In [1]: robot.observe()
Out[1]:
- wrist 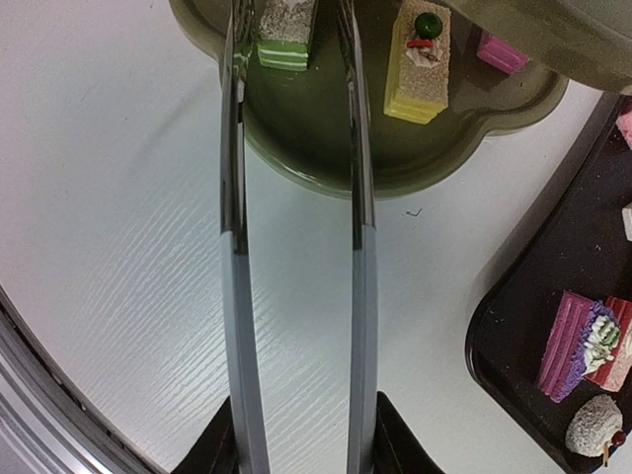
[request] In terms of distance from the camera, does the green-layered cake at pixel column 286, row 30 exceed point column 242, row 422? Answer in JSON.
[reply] {"answer": true}
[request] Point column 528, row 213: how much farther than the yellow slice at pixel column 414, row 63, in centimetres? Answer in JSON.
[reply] {"answer_cm": 4.2}
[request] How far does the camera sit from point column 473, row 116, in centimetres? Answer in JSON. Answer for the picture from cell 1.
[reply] {"answer_cm": 17.8}
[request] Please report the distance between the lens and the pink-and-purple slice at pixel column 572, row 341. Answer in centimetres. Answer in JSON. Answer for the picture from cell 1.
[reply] {"answer_cm": 17.0}
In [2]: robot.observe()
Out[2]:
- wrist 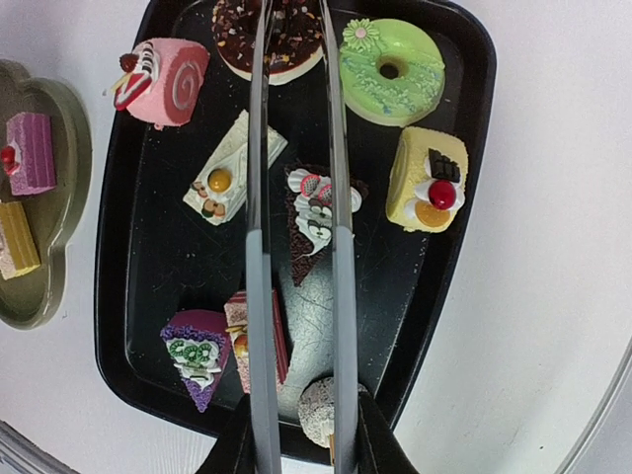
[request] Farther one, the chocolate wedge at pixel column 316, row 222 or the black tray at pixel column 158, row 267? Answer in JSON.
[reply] {"answer": "black tray"}
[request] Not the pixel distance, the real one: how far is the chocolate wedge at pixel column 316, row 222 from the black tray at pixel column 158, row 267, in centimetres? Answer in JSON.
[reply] {"answer_cm": 13.2}
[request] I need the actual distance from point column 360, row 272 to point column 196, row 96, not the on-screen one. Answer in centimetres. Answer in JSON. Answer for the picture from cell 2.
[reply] {"answer_cm": 16.5}
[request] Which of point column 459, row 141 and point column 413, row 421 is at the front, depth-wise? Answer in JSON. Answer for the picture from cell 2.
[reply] {"answer": "point column 459, row 141"}
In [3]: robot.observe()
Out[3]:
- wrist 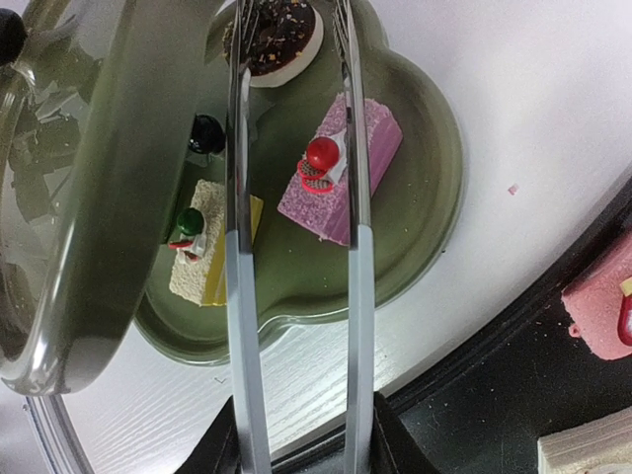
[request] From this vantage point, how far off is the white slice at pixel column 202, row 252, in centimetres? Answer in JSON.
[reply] {"answer_cm": 16.9}
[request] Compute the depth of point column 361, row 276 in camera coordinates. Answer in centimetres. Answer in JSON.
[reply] {"answer_cm": 7.8}
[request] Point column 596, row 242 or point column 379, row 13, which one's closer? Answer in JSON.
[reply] {"answer": "point column 596, row 242"}
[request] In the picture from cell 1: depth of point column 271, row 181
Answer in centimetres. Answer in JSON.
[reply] {"answer_cm": 18.7}
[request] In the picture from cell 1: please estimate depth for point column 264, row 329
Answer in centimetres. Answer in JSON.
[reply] {"answer_cm": 19.0}
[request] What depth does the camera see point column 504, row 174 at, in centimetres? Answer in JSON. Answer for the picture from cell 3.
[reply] {"answer_cm": 14.8}
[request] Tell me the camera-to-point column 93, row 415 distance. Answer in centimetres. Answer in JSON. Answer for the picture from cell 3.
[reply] {"answer_cm": 25.9}
